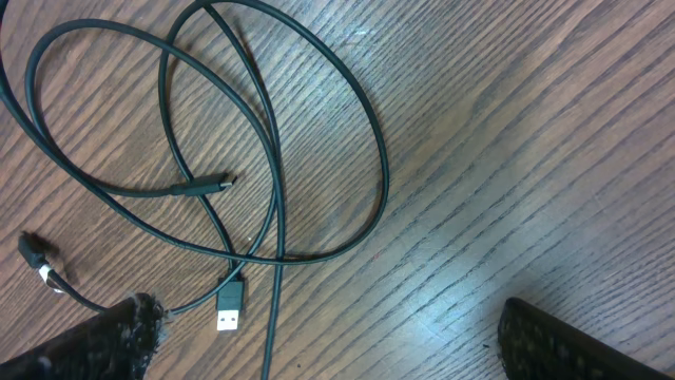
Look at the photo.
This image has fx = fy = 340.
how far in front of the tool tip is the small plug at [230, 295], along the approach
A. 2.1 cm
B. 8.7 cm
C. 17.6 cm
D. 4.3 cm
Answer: B. 8.7 cm
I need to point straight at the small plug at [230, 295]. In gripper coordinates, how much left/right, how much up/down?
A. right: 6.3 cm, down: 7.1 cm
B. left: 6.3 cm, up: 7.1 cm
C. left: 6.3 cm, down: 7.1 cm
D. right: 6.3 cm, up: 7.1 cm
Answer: C. left: 6.3 cm, down: 7.1 cm
